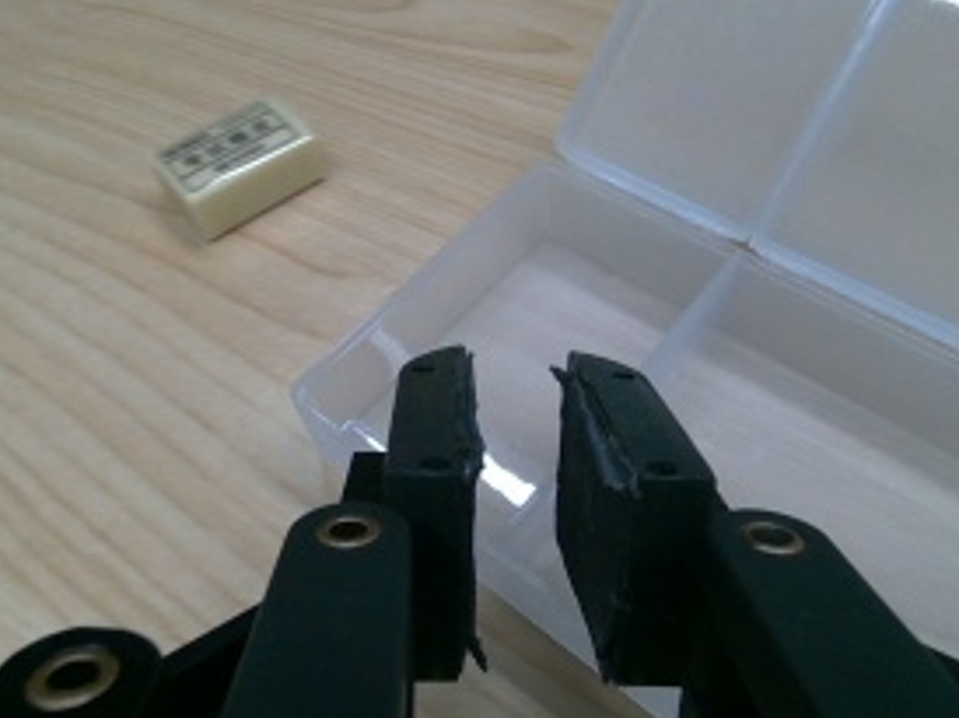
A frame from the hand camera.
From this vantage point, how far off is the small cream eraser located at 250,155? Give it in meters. I'd say 0.168 meters.
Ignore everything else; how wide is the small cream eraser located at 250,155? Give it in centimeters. Just about 3.3 centimeters.
